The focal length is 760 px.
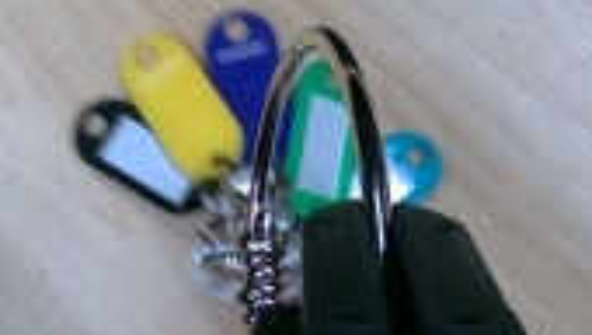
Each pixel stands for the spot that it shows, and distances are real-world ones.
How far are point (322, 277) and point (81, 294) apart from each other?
16.2cm

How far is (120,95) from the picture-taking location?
23.1cm

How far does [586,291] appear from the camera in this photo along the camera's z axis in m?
0.237

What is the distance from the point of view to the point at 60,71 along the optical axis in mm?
231

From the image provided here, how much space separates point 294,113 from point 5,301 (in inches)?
4.19

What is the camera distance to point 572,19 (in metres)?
0.234

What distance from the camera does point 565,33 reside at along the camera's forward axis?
9.22 inches

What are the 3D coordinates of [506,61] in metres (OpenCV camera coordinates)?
(0.065, -0.032, 0.234)

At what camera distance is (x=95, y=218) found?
0.233 meters

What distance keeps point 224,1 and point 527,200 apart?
0.111 m

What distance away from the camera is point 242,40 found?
0.750 ft

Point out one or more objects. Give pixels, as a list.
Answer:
- metal ring (325, 36)

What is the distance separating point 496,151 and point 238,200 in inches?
3.19

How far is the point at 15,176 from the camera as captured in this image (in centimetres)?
23.2

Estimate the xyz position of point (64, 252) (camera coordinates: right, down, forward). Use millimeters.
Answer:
(-71, 26, 233)
